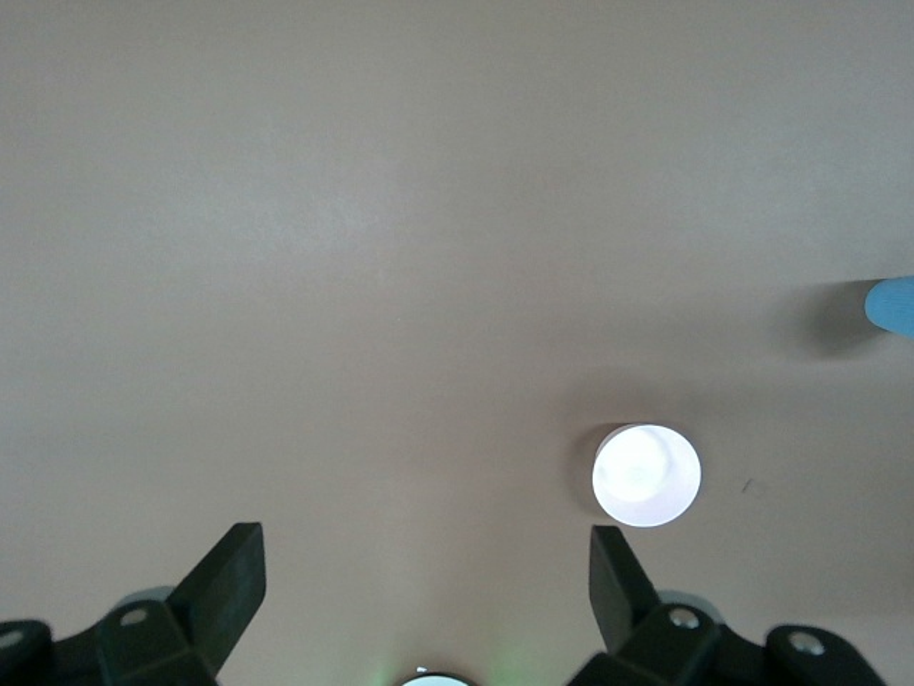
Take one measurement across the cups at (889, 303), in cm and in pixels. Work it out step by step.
Physical size ≈ 5.5 cm
Edge pixels: (889, 279), (889, 330)
Apparent size = 330 - 279 = 51 px
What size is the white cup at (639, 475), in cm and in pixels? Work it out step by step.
Physical size ≈ 12.2 cm
Edge pixels: (591, 475), (701, 475)
Apparent size = 701 - 591 = 110 px
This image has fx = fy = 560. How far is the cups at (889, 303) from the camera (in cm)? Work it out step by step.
Depth = focal length × physical size / apparent size = 560 × 5.5 / 51 = 60.4 cm
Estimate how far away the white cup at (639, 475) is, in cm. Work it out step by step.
Depth = focal length × physical size / apparent size = 560 × 12.2 / 110 = 62.1 cm
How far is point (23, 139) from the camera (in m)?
0.618
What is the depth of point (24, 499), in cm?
68.8
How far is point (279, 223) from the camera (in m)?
0.622
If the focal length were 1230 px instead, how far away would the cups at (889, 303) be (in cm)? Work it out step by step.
Depth = focal length × physical size / apparent size = 1230 × 5.5 / 51 = 132.6 cm
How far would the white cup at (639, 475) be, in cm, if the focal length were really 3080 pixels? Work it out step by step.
Depth = focal length × physical size / apparent size = 3080 × 12.2 / 110 = 341.6 cm
